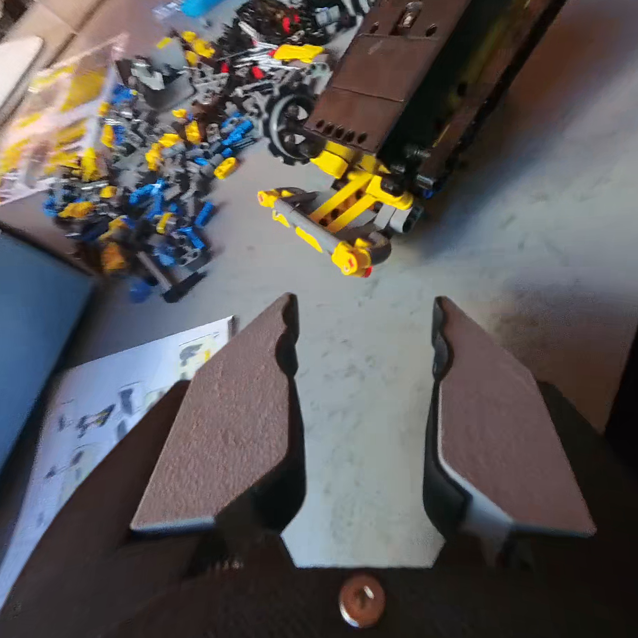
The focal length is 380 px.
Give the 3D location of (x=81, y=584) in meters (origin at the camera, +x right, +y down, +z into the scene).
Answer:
(-0.033, 0.038, 0.058)

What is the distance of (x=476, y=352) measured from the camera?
0.096m

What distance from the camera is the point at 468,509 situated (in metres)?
0.063

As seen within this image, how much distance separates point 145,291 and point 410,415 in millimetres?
180

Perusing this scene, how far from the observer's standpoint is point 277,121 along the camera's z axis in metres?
0.198

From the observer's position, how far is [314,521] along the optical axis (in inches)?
6.03

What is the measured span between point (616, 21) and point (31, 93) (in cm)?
53.5

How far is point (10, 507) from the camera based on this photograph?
0.739 ft

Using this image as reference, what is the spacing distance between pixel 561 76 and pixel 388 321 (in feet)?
0.508

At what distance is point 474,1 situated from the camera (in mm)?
139

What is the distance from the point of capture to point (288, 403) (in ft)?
0.286

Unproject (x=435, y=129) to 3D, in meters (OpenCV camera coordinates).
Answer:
(0.048, -0.075, 0.151)

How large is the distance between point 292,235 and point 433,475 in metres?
0.172

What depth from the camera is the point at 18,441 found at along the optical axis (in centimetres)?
24.5

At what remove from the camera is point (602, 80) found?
173 mm

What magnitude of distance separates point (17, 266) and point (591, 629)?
27.3cm

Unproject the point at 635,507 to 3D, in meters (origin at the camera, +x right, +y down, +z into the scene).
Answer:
(0.054, 0.032, 0.057)
